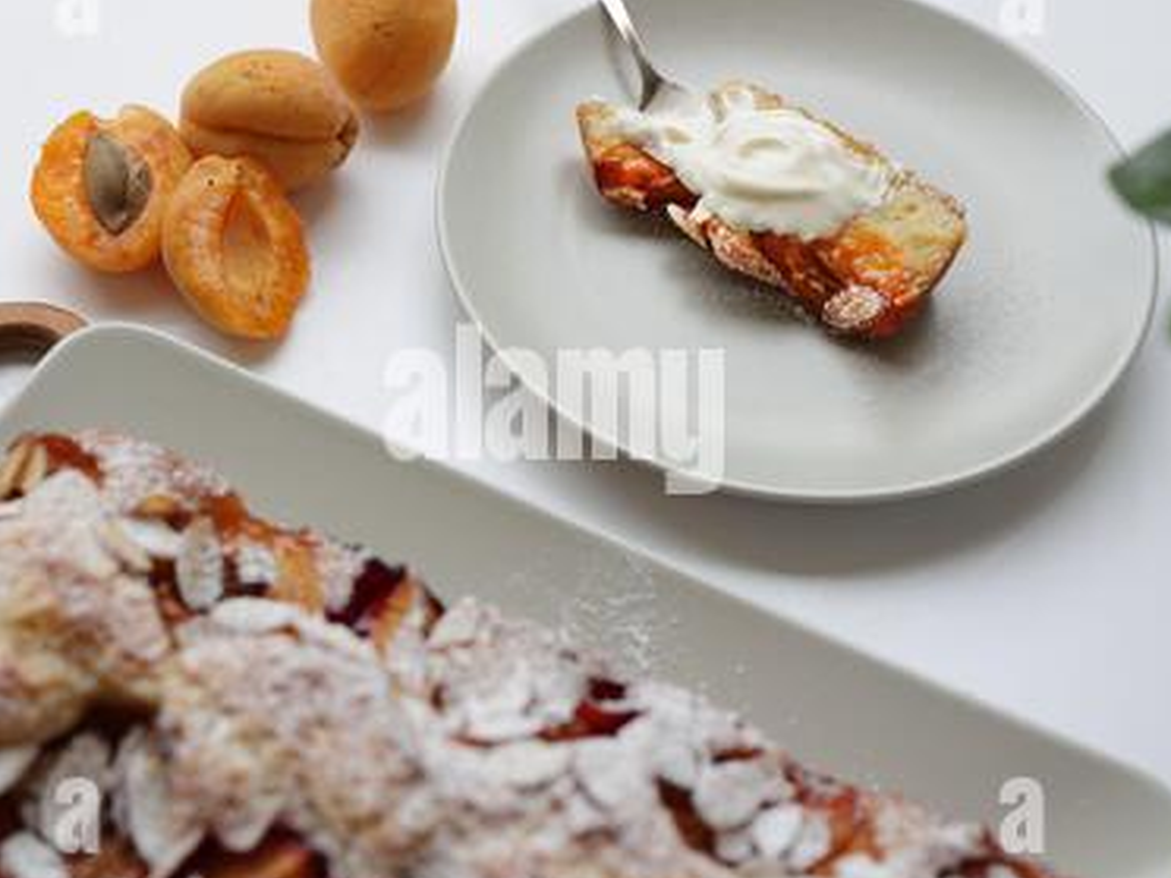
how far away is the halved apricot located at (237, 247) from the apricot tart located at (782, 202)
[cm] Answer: 15.5 centimeters
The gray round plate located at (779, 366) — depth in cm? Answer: 82.6 centimeters
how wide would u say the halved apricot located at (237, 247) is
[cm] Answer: 3.9 centimeters
